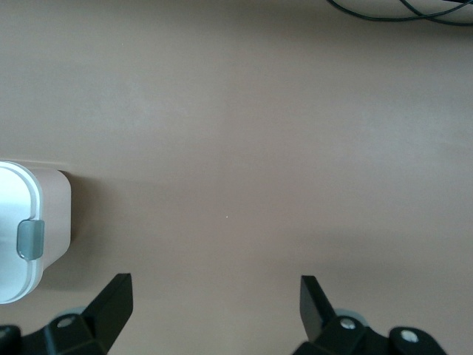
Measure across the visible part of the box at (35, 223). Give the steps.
Actual size ≈ 20.2 cm
Opposite edges: (35, 168), (35, 287)
Size in the image = 287 − 168 = 119 px
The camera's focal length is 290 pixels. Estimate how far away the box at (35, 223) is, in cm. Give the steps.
Distance = focal length × actual size ÷ size in the image = 290 × 20.2 ÷ 119 = 49.2 cm
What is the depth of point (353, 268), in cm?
62.3
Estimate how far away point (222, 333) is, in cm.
63.3
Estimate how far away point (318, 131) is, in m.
0.602
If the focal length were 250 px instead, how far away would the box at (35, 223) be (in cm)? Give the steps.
Distance = focal length × actual size ÷ size in the image = 250 × 20.2 ÷ 119 = 42.4 cm
